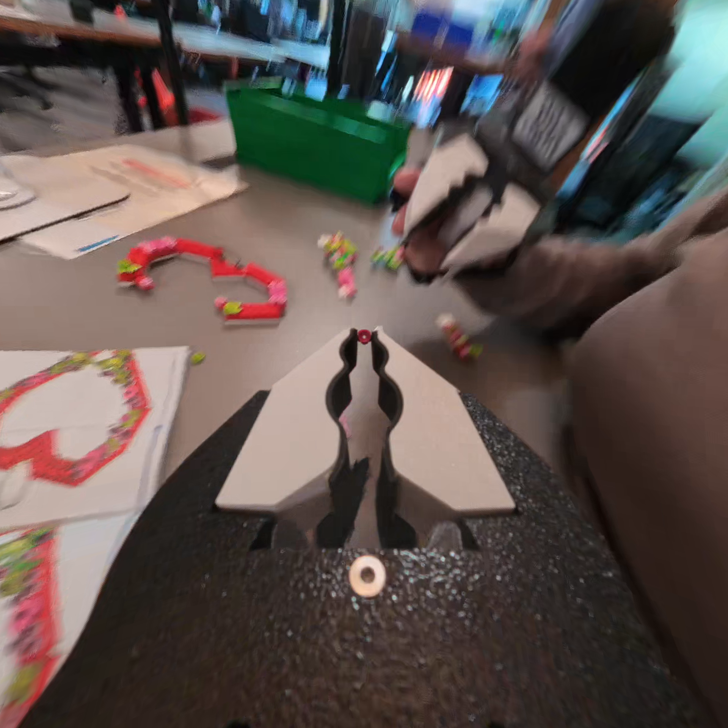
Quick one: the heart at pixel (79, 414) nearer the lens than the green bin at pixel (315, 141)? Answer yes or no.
yes
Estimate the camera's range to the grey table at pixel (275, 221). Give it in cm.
43.3
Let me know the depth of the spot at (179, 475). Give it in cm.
7.0
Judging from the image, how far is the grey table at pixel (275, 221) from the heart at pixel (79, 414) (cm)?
34.1
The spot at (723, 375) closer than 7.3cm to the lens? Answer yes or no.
no
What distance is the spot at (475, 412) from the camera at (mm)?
88
